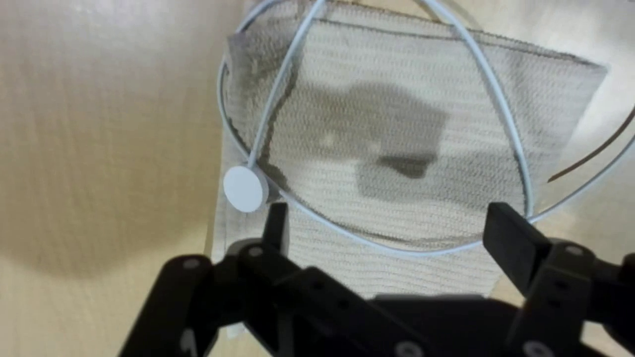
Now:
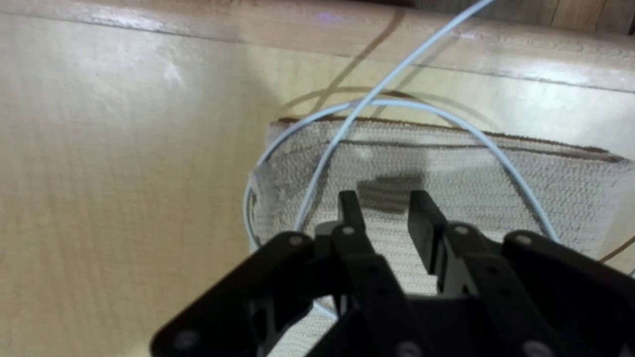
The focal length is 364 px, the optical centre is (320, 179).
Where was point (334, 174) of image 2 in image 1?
[309, 55]
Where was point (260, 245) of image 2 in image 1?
[232, 127]
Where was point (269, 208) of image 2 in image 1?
[241, 84]
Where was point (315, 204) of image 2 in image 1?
[289, 88]
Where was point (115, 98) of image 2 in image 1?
out of view
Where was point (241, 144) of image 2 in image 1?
[220, 21]
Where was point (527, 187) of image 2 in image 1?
[496, 83]
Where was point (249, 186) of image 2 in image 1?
[224, 62]
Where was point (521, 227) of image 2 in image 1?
[487, 127]
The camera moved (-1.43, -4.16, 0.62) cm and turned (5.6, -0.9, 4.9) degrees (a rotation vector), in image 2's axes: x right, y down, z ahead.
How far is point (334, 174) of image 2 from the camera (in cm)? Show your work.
Same point in image 1: (309, 55)
Lens distortion: small
Without the rotation = (309, 55) rotated by (-5.6, 0.9, -4.9) degrees = (306, 95)
Disparity in y = 95 - 174 = -79 px
Pixels from centre = 95 - 179 = -84 px
Depth = (focal length * move down - pixels from centre * move ahead) / disparity = (364 * (-4.16) - (-84) * 0.62) / (-79) = (-1514.24 - (-52.08)) / (-79) = -1462.16 / (-79) = 18.5 cm
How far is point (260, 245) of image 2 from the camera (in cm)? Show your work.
Same point in image 1: (232, 127)
Lens distortion: small
Without the rotation = (232, 127) rotated by (-5.6, 0.9, -4.9) degrees = (236, 170)
Disparity in y = 170 - 245 = -75 px
Pixels from centre = 170 - 179 = -9 px
Depth = (focal length * move down - pixels from centre * move ahead) / disparity = (364 * (-4.16) - (-9) * 0.62) / (-75) = (-1514.24 - (-5.58)) / (-75) = -1508.66 / (-75) = 20.1 cm
